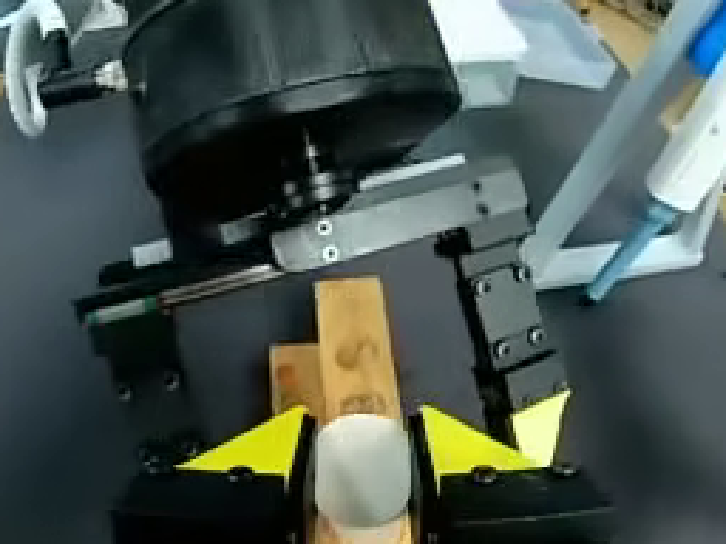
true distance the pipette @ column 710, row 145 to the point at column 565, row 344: 0.200 m.
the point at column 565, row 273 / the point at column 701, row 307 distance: 0.117 m.
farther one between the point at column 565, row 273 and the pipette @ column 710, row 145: The point at column 565, row 273.
